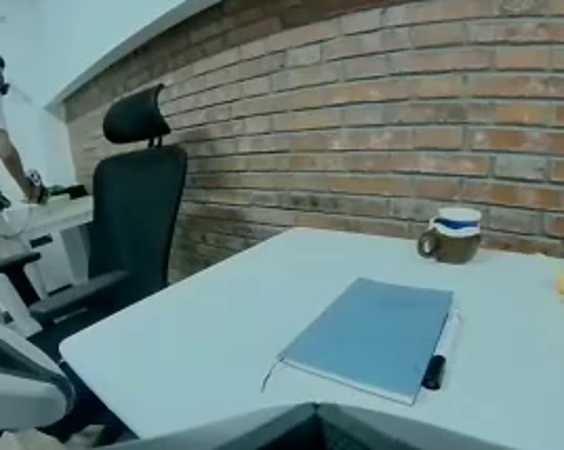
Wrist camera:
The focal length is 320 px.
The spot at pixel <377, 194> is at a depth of 80.7 cm.
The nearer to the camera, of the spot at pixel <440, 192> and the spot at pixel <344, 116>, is the spot at pixel <440, 192>.
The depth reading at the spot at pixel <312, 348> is 33.6 cm.
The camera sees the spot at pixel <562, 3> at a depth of 43.2 cm.
